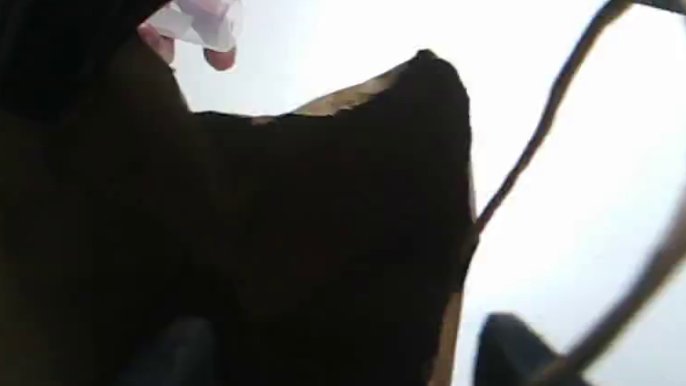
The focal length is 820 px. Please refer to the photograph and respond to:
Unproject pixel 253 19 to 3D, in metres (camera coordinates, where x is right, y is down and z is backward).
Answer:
(-0.077, -0.149, -0.704)

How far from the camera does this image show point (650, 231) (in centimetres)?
53.3

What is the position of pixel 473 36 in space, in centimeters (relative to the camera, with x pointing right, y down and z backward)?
(10.9, -13.0, -68.2)

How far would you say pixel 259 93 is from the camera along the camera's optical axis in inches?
25.05

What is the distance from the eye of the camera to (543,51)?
0.664 metres

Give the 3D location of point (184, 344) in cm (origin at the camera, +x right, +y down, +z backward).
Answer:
(-2.1, 2.0, -10.7)

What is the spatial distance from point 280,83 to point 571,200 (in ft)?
0.786

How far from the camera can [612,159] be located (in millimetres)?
579

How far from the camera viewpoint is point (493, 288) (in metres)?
0.507

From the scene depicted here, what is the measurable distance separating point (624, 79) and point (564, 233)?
17.0cm

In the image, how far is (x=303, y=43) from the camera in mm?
680

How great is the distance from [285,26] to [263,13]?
0.091 ft

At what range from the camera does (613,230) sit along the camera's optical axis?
1.754 feet

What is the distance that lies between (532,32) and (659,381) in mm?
325

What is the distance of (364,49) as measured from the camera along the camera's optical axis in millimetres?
672

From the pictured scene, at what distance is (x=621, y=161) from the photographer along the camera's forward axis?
22.73 inches
